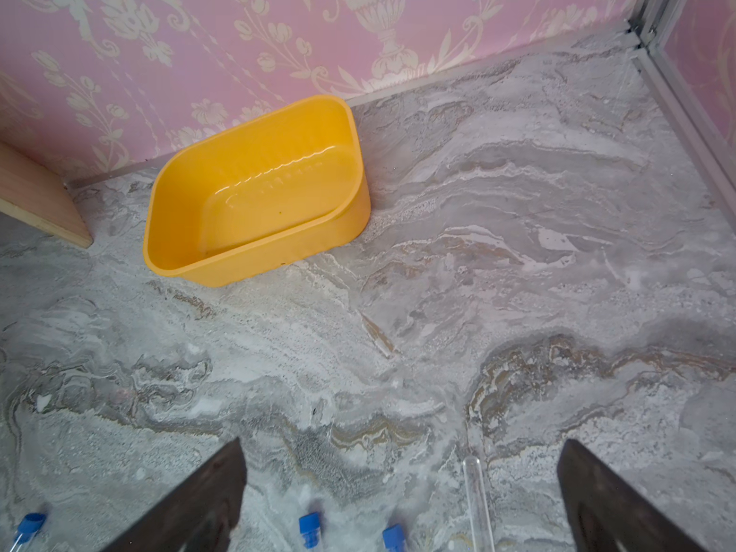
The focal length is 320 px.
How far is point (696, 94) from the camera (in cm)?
37.2
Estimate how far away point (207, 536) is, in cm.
8.1
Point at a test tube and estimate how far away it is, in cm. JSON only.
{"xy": [29, 526], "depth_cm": 30.2}
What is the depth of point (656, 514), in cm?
6.7
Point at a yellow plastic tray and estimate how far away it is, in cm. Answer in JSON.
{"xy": [259, 197], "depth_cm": 40.7}
